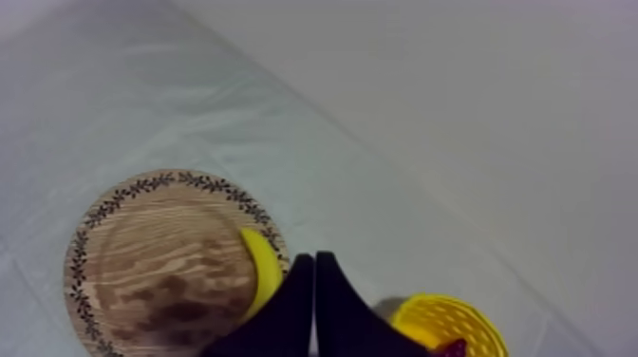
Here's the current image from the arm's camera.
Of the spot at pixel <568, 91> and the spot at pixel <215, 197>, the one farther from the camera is the spot at pixel <215, 197>.
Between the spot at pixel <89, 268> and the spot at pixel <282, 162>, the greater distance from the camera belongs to the spot at pixel <282, 162>.
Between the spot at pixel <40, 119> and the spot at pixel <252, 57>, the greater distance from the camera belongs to the spot at pixel <252, 57>.
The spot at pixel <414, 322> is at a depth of 46.8 cm.
